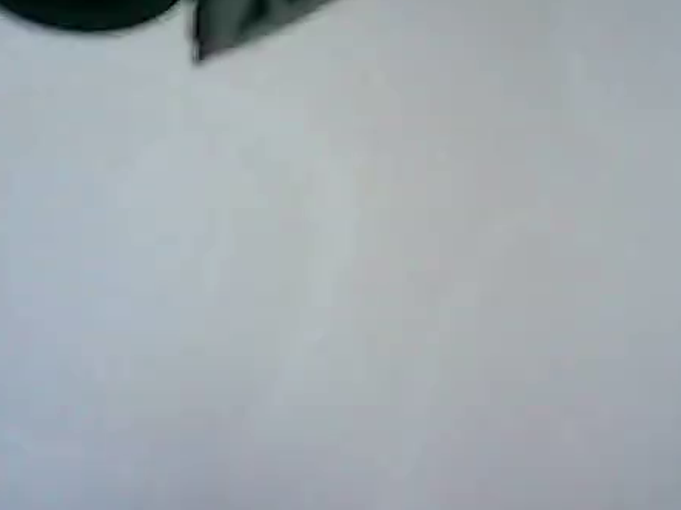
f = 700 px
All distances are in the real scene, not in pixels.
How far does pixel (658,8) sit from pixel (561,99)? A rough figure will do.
About 3cm apart.
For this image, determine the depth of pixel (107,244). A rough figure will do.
22cm or so.
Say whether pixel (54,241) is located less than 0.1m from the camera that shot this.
no
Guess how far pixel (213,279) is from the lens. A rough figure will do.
It's roughly 22cm from the lens.
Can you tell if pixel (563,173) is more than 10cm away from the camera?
yes
